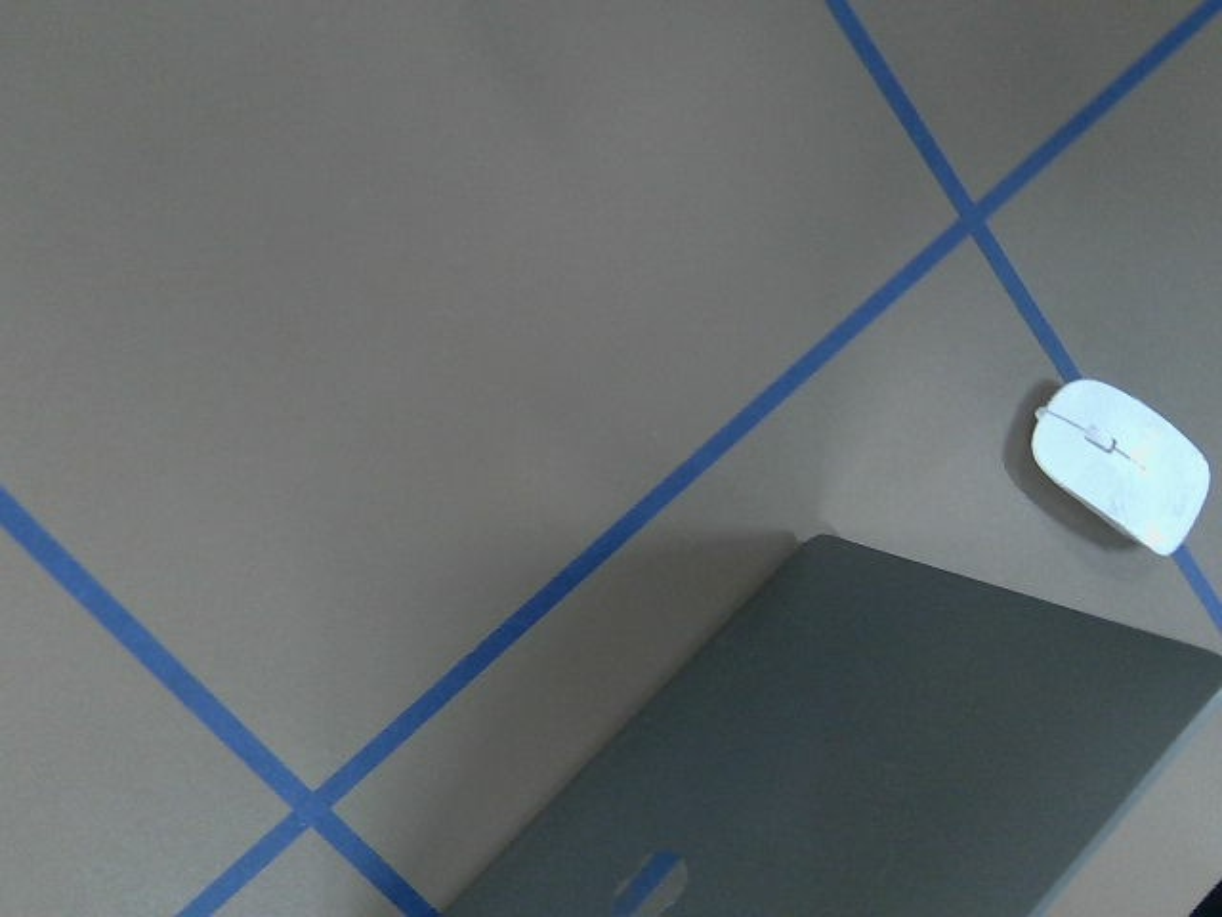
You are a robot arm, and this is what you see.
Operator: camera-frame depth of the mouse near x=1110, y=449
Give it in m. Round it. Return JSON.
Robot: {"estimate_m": 0.44}
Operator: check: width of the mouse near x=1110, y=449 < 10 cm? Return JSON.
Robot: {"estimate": true}
